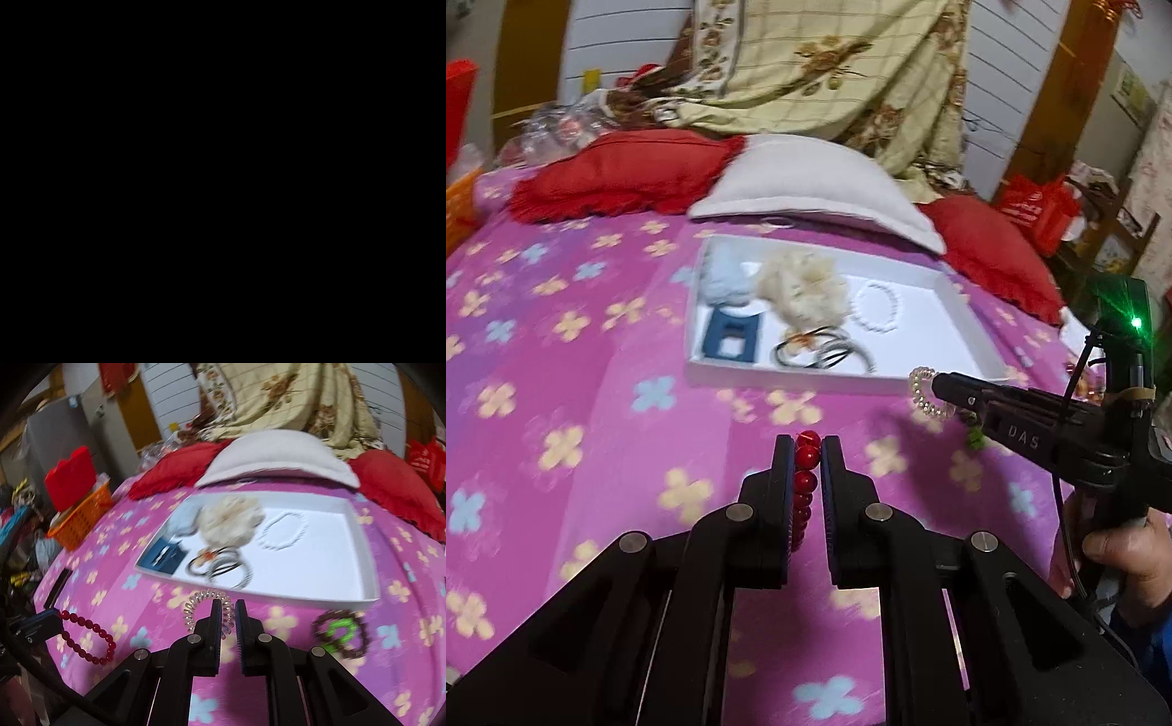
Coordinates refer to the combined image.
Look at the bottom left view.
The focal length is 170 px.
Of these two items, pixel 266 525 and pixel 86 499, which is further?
pixel 86 499

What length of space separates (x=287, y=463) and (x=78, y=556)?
0.646 metres

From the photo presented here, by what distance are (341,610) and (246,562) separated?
0.144m

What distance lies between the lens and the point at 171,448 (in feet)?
2.611

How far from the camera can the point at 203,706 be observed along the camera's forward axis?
0.428 ft

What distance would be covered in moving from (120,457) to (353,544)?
6.156 feet

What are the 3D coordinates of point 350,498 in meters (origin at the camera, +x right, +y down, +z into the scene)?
(0.279, -0.140, 0.287)

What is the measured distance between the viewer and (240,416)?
68.5 centimetres

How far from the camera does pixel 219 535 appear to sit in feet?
0.850

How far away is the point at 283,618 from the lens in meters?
0.179

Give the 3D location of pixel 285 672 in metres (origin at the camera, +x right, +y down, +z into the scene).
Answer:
(0.024, 0.043, 0.054)

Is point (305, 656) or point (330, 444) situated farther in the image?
point (330, 444)

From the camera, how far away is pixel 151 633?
0.201 m

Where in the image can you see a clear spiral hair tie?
[207,609]

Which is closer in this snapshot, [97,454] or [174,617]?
[174,617]

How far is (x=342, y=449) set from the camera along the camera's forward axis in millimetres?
598

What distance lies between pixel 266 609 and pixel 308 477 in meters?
0.381

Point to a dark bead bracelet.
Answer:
(359, 645)

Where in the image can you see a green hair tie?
(341, 632)

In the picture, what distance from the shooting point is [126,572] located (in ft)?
0.958
